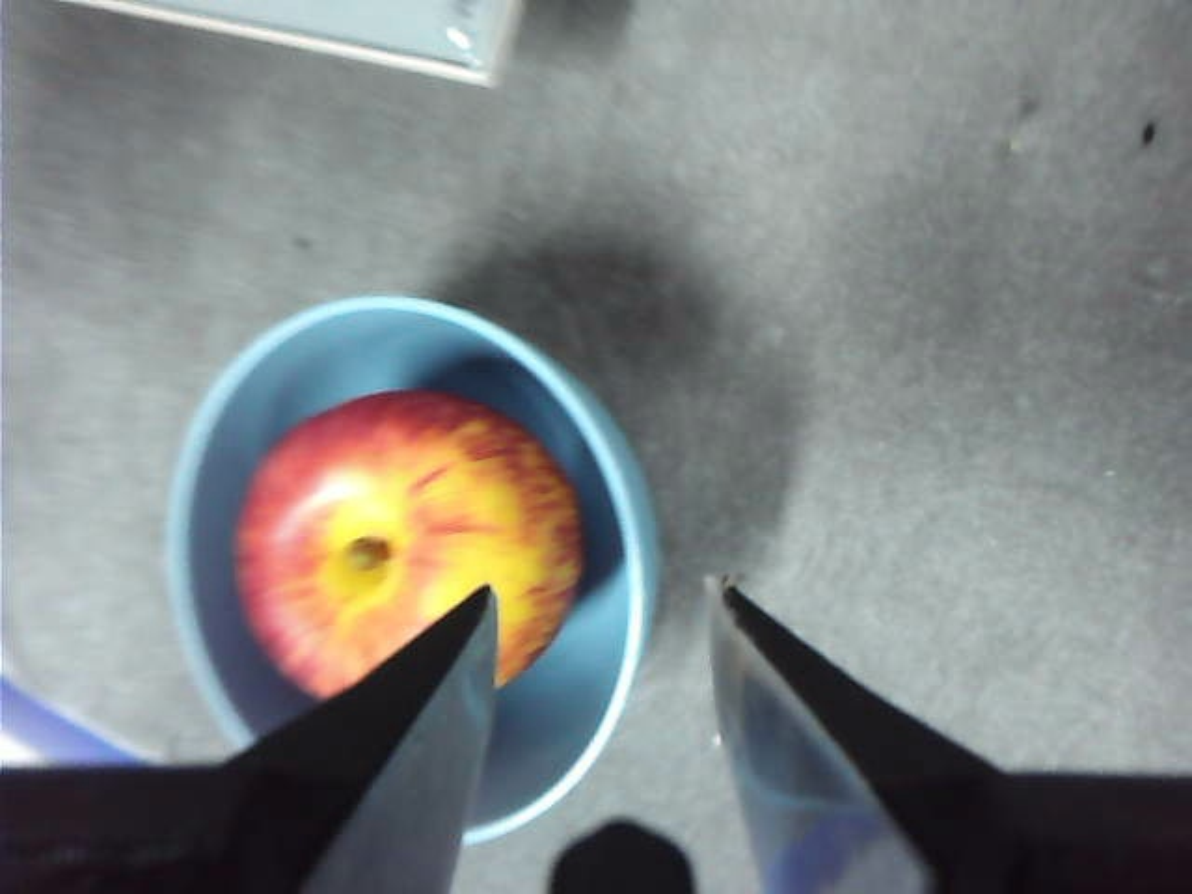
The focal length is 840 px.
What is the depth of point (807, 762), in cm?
9.0
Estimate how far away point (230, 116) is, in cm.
26.0
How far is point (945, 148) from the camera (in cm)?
19.0
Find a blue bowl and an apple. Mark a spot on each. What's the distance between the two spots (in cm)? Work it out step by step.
Blue bowl: pixel (338, 352), depth ≈ 20.2 cm
Apple: pixel (399, 501), depth ≈ 17.3 cm
Difference in the image plane ≈ 4.0 cm
Depth difference = 20.2 − 17.3 = 2.9 cm
Straight-line distance = √(difference in the image plane² + depth difference²) = √(4.0² + 2.9²) = 4.9 cm
